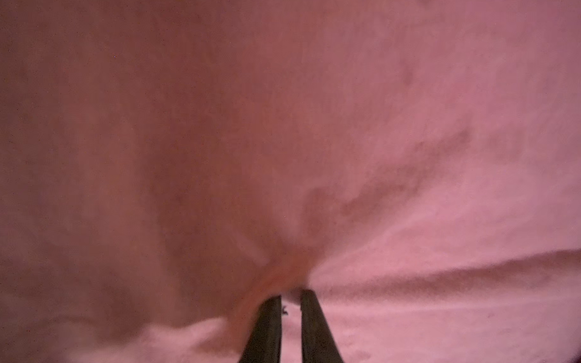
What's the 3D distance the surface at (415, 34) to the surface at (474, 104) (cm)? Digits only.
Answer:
3.9
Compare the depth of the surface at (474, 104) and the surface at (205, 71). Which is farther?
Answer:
surface at (474, 104)
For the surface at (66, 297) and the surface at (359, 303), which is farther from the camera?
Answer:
surface at (359, 303)
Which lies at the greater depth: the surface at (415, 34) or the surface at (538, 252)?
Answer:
surface at (538, 252)
